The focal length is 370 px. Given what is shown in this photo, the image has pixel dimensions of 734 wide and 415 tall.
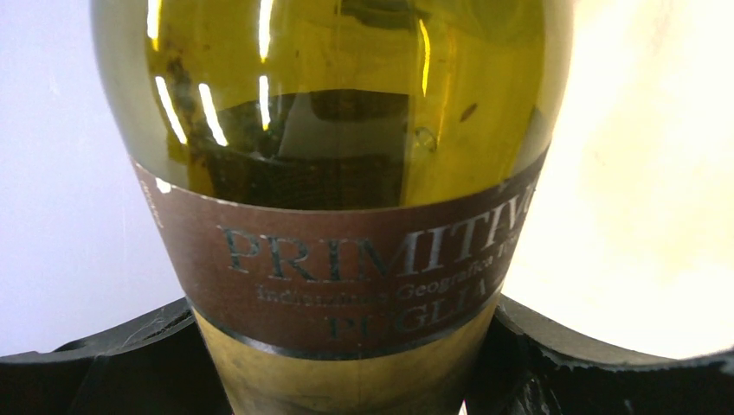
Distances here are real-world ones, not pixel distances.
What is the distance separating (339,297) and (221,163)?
2.4 centimetres

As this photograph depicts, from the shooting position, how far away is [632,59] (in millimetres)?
232

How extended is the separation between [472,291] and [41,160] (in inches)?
25.03

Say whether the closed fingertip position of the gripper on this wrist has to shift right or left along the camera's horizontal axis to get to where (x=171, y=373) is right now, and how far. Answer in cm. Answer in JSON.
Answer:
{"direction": "left", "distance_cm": 3.6}

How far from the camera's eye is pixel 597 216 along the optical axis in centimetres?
25.4

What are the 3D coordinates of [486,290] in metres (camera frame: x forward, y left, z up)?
(0.066, -0.020, -0.014)

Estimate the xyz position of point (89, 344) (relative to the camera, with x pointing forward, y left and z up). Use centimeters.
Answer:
(7.3, 5.6, -2.6)

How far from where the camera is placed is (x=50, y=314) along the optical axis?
0.562 m

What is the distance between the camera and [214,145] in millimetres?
48

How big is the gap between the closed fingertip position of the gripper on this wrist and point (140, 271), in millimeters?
608

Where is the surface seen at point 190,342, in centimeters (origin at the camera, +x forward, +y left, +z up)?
(8.7, 4.3, -3.1)

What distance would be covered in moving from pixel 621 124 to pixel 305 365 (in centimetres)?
26.1

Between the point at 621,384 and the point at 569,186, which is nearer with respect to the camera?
the point at 621,384

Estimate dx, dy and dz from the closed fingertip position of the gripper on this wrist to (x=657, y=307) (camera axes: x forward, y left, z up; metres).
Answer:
(0.082, -0.186, -0.035)

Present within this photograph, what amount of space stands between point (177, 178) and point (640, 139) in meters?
0.269

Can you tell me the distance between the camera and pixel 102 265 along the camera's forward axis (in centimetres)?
58.0

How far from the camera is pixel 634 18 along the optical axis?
0.754 ft

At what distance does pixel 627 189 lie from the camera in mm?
238

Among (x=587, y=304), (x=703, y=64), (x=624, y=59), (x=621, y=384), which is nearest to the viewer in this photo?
(x=621, y=384)

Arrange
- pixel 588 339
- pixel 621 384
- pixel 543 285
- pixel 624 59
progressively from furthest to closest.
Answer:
pixel 543 285 → pixel 624 59 → pixel 588 339 → pixel 621 384

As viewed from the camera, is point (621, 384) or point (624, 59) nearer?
point (621, 384)

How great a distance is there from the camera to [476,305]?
0.219 ft

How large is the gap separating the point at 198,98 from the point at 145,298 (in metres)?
0.716

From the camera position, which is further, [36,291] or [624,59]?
[36,291]

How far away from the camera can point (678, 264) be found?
0.722 feet

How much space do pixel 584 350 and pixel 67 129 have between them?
64.0 cm

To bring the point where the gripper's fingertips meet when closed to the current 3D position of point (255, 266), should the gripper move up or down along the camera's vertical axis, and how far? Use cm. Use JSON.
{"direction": "up", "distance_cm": 1.7}
